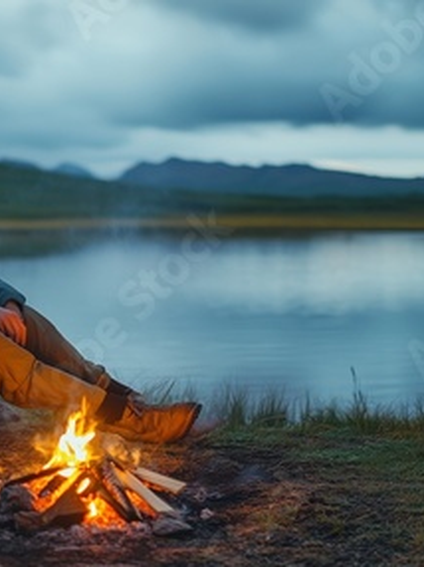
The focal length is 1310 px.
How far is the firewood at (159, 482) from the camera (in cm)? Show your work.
Endpoints: (131, 470), (184, 489)
True size ≈ 25.7 cm
Apparent size = √((184 - 131)² + (489 - 470)²) = 56 px
Distance = focal length × true size / apparent size = 1310 × 25.7 / 56 = 601.2 cm
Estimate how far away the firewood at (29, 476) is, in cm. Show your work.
Endpoints: (1, 487), (65, 466)
True size ≈ 30.0 cm
Apparent size = √((65 - 1)² + (487 - 466)²) = 67 px
Distance = focal length × true size / apparent size = 1310 × 30.0 / 67 = 586.6 cm
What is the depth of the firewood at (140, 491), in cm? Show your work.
Endpoints: (113, 468), (170, 513)
True size ≈ 32.0 cm
Apparent size = √((170 - 113)² + (513 - 468)²) = 73 px
Distance = focal length × true size / apparent size = 1310 × 32.0 / 73 = 574.2 cm
